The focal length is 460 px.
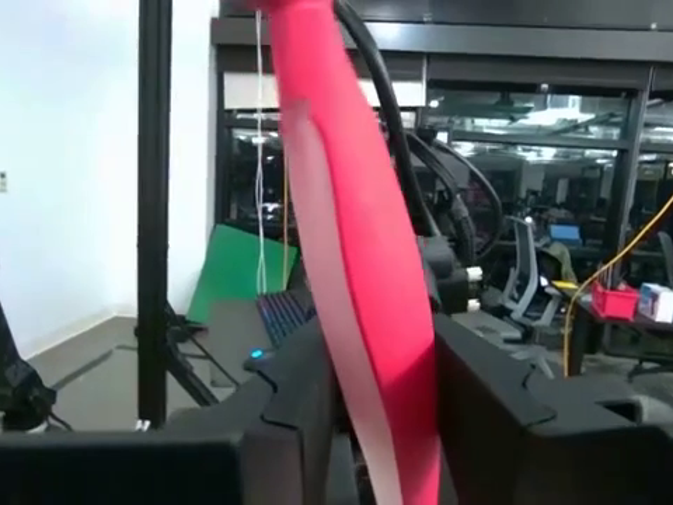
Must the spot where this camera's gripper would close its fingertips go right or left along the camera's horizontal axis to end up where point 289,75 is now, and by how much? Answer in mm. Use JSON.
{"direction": "left", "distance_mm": 20}

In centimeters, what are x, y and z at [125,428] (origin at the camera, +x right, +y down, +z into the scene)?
(-107.0, 89.4, 229.7)

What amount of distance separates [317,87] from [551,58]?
387.3 centimetres

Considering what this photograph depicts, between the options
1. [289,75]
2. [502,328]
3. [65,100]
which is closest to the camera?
[289,75]

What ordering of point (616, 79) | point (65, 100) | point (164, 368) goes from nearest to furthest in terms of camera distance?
point (164, 368) → point (65, 100) → point (616, 79)

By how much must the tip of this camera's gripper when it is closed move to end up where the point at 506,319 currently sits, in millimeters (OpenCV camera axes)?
(1260, 478, 3242)

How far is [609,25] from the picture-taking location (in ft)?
10.51

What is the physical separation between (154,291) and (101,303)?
10.790 ft

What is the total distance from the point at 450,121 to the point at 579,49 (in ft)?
3.36

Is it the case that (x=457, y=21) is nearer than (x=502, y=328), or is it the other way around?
(x=502, y=328)

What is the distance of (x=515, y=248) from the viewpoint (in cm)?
356.9

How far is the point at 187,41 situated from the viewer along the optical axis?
3491 millimetres

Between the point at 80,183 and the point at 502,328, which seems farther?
the point at 80,183

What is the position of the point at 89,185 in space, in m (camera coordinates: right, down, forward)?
(-1.785, -0.481, 3.271)

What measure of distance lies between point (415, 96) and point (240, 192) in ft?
5.30

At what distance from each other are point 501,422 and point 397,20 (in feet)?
12.22

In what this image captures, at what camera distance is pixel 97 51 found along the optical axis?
124.45 inches

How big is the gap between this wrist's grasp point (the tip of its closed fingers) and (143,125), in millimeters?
653

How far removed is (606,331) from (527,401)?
4.11 metres

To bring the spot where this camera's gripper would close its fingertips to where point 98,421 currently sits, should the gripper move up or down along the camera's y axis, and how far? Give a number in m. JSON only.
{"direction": "down", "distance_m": 0.856}

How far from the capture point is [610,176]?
11.401ft

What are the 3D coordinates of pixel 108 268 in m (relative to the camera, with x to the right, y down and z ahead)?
(-1.782, 0.127, 3.552)

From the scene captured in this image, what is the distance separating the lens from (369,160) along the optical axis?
0.08 meters

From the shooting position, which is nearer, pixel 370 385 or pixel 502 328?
pixel 370 385

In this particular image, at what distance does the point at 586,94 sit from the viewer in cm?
340.9

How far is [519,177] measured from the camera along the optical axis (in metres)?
3.59

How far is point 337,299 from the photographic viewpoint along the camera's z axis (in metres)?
0.08
